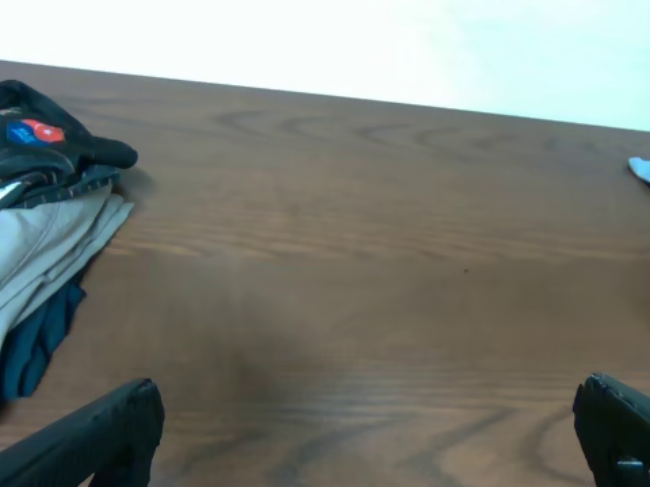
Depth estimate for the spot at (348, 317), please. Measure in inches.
17.0 inches
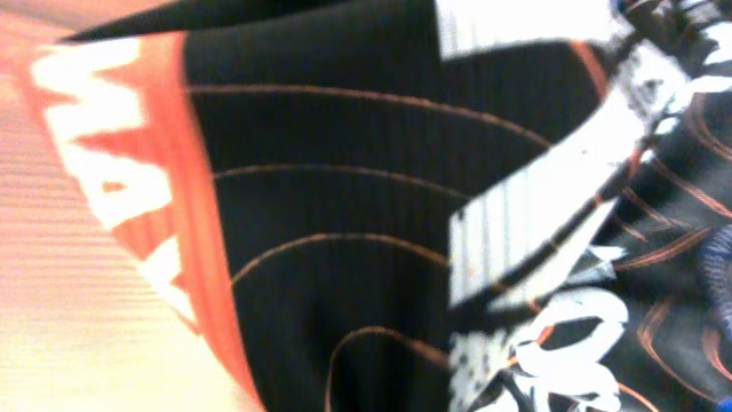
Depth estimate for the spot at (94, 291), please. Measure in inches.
5.1 inches
